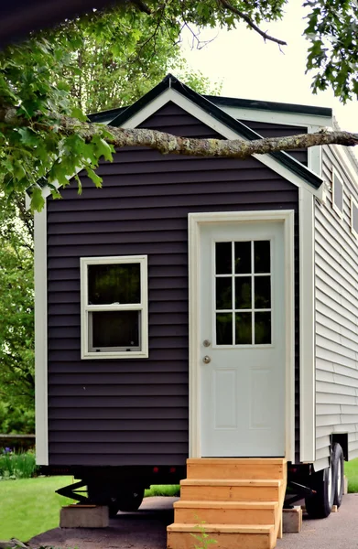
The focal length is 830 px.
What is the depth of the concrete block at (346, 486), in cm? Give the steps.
Endpoints: (345, 476), (345, 495)
Actual size ≈ 24.9 cm
Size in the image = 495 - 476 = 19 px
Distance = focal length * actual size / size in the image = 830 * 24.9 / 19 = 1087.7 cm
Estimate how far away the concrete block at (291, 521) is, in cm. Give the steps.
Endpoints: (295, 505), (295, 533)
Actual size ≈ 26.0 cm
Size in the image = 533 - 505 = 28 px
Distance = focal length * actual size / size in the image = 830 * 26.0 / 28 = 770.7 cm
